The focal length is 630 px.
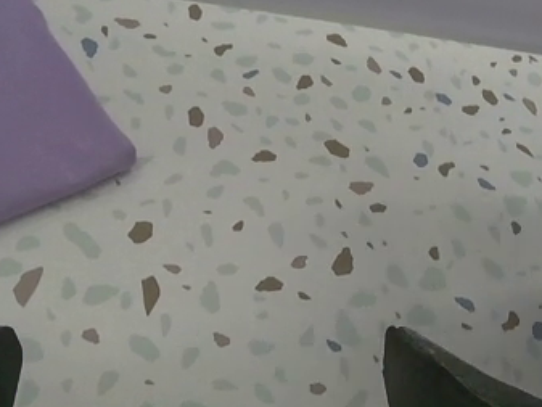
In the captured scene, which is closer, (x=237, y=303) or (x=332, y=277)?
(x=237, y=303)

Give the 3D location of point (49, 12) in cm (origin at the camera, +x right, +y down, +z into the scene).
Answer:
(-17.8, -15.3, 49.9)

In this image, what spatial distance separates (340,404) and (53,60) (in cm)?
30.1

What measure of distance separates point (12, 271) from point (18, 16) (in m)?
0.198

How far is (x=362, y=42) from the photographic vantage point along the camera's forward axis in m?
0.578

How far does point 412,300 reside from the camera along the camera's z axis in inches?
17.08

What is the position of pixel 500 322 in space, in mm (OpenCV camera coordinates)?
(160, 83, 443)

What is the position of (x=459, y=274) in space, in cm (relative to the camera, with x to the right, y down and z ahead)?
(13.5, 5.1, 45.7)

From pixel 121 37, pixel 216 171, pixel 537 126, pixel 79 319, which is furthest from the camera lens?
pixel 537 126

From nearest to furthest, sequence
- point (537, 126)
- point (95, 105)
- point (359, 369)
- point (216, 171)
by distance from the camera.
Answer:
point (359, 369) < point (95, 105) < point (216, 171) < point (537, 126)

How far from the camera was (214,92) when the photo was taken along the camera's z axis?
0.496 meters

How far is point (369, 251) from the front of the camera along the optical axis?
17.62 inches

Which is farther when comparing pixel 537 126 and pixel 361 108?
pixel 537 126

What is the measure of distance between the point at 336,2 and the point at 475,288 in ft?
0.989

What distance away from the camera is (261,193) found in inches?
17.76

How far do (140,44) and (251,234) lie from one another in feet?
0.623

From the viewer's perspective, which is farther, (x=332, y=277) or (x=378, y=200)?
(x=378, y=200)

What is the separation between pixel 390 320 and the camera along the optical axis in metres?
0.419

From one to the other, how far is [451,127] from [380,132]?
69 millimetres

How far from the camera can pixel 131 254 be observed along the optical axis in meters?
0.396

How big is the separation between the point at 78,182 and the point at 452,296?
10.52 inches

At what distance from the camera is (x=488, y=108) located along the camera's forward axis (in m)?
0.570

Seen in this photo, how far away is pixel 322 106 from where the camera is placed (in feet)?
1.698
